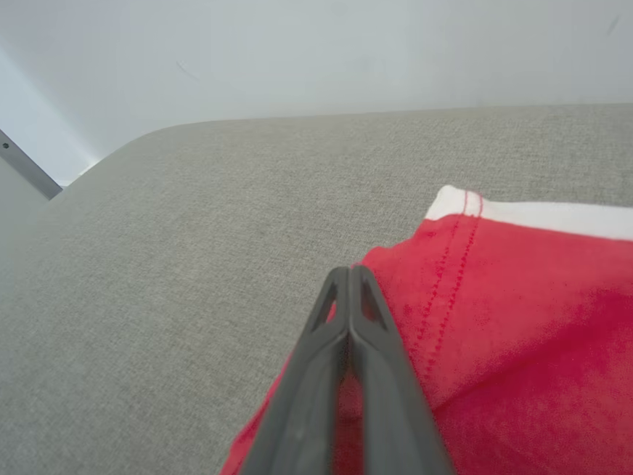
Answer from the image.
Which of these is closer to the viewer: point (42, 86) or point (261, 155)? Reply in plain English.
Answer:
Measured from the camera, the closer of point (42, 86) and point (261, 155) is point (261, 155).
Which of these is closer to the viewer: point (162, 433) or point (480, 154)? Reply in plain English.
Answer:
Measured from the camera, the closer of point (162, 433) and point (480, 154) is point (162, 433).
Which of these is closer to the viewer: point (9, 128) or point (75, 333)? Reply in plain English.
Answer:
Measured from the camera, the closer of point (9, 128) and point (75, 333) is point (75, 333).
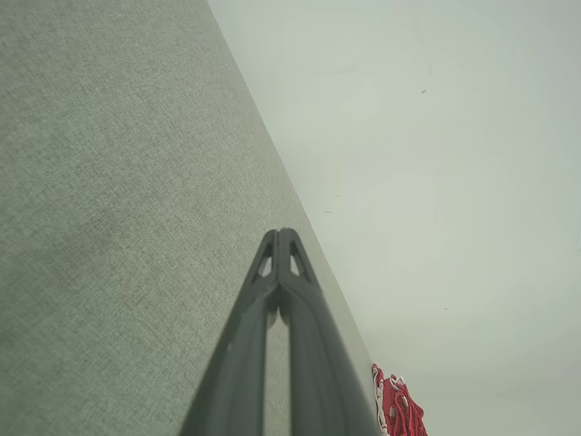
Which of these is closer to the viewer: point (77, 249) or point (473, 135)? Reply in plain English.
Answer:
Measured from the camera, the closer of point (77, 249) and point (473, 135) is point (77, 249).
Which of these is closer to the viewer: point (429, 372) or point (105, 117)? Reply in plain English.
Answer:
Measured from the camera, the closer of point (429, 372) and point (105, 117) is point (105, 117).
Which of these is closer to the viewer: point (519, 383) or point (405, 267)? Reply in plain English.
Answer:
Measured from the camera, the closer of point (519, 383) and point (405, 267) is point (405, 267).
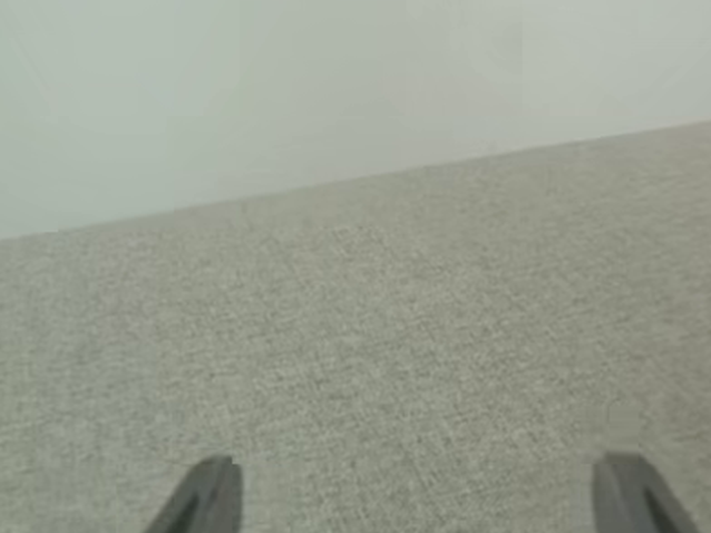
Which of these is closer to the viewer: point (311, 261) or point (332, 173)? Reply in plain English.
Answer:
Measured from the camera, the closer of point (311, 261) and point (332, 173) is point (311, 261).
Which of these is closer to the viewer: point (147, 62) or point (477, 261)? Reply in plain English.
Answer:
Measured from the camera, the closer of point (147, 62) and point (477, 261) is point (477, 261).
